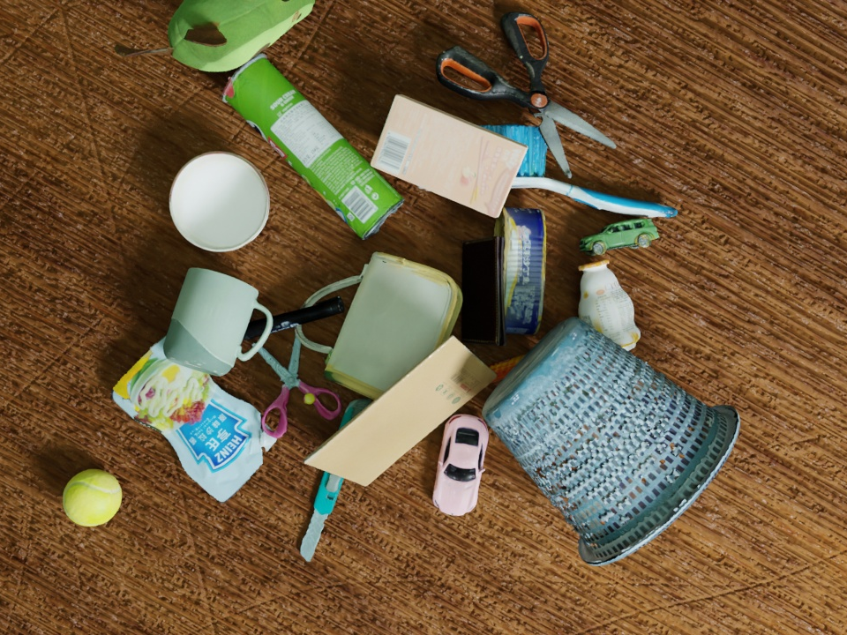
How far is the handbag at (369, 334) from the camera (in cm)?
94.9
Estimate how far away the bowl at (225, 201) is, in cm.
94.1
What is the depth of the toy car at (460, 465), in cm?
95.8
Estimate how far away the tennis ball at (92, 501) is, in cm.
94.6
